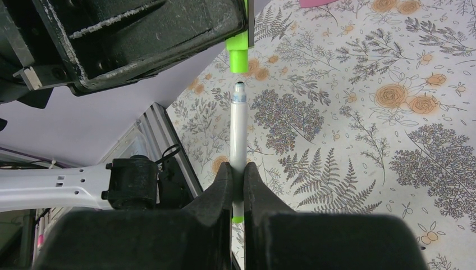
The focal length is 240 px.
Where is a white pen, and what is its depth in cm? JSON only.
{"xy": [238, 126], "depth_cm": 12.6}
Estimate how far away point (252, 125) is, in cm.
46.1
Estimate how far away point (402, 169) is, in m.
0.31
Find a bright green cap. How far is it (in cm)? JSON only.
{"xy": [238, 54], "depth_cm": 11.8}
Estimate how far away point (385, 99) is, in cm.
34.8
